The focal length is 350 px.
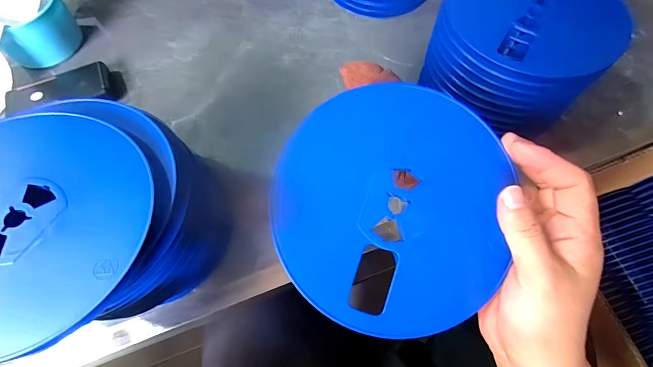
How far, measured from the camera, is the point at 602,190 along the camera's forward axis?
0.88 meters

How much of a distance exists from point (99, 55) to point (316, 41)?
330 millimetres

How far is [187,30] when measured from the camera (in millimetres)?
556

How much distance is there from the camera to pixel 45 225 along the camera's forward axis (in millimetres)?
233

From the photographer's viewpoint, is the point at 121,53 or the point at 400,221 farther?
the point at 121,53

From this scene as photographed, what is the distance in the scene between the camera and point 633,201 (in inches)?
26.62

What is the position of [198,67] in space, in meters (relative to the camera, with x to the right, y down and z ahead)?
(-0.191, -0.173, 0.516)

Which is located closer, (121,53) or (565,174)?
(565,174)

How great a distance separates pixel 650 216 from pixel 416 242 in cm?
71.6

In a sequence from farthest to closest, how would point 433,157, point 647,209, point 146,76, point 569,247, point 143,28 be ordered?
point 647,209
point 143,28
point 146,76
point 433,157
point 569,247

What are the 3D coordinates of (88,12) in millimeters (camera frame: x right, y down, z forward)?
(-390, -281, 567)

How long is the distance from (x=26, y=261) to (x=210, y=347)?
22.3cm

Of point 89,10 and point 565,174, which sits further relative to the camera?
point 89,10

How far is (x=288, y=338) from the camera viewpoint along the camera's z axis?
0.37m

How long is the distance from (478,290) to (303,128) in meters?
0.16

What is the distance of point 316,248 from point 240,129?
10.97 inches

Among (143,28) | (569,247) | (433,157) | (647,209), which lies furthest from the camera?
(647,209)

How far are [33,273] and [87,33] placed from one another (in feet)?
1.57

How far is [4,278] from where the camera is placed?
216 mm

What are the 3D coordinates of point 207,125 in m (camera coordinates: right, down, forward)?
(-0.162, -0.079, 0.470)

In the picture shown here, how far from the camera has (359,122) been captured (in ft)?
0.80

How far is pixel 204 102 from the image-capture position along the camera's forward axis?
1.599 feet

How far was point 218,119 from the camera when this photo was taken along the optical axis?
47.4 centimetres
